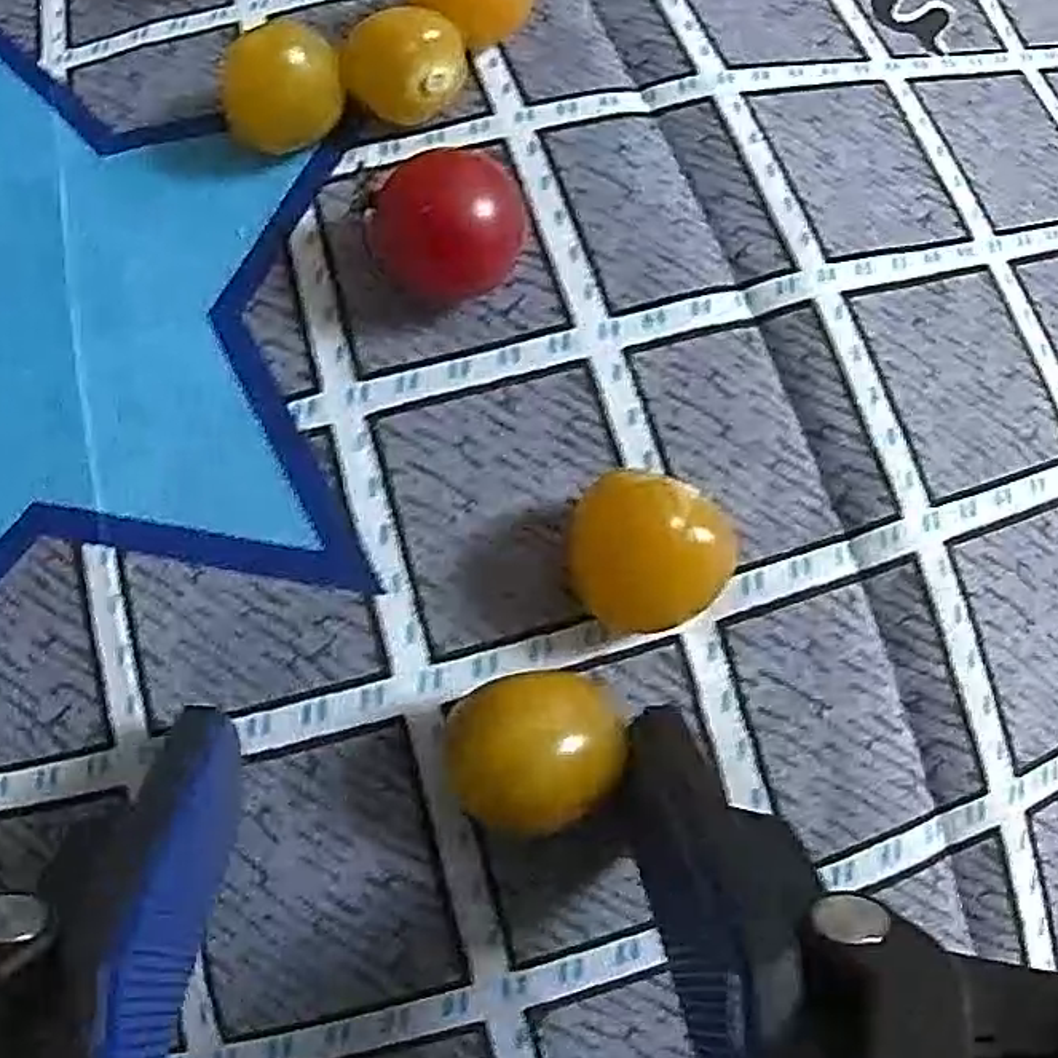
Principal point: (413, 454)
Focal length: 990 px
Estimate the camera-relative 3D coordinates of the blue star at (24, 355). Units: metres. Axes: x right, y down, z forward. -> (-0.064, -0.019, 0.146)
